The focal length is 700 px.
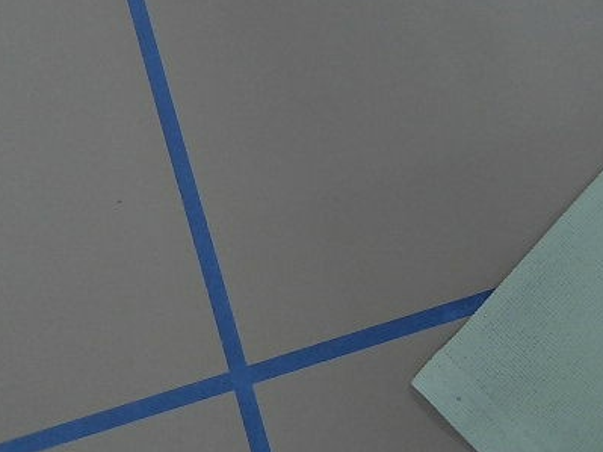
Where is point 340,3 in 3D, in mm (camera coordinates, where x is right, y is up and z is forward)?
(23, 132, 411)

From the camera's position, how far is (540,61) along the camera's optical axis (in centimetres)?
40.4

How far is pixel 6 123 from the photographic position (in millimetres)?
406

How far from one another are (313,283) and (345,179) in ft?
0.201

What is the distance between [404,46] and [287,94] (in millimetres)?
74

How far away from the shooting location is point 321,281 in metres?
0.391

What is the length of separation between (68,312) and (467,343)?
0.716ft

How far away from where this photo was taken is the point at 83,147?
403 mm

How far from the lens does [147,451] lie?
0.382 metres

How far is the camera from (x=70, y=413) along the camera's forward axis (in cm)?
38.5

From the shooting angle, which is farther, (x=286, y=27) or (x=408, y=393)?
(x=286, y=27)

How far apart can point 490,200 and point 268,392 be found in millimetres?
162

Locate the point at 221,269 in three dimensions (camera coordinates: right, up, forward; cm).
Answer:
(-4.4, -2.4, 39.3)

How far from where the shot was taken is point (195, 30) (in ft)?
1.348

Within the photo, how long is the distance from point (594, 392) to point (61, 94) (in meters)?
0.340

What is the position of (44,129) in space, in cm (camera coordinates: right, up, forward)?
(-14.9, 5.6, 40.5)

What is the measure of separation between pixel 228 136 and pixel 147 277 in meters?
0.091

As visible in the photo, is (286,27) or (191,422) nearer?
(191,422)

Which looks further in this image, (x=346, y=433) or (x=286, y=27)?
(x=286, y=27)

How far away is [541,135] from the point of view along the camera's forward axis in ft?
1.306

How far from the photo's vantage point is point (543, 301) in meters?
0.385
